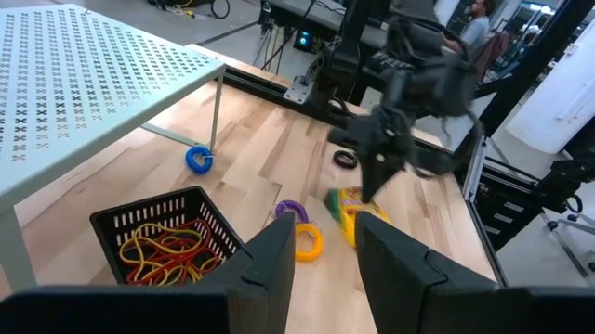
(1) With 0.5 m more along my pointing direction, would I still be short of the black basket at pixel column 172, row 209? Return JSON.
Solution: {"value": false}
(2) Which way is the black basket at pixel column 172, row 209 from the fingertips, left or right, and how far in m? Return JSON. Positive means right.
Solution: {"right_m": -0.156}
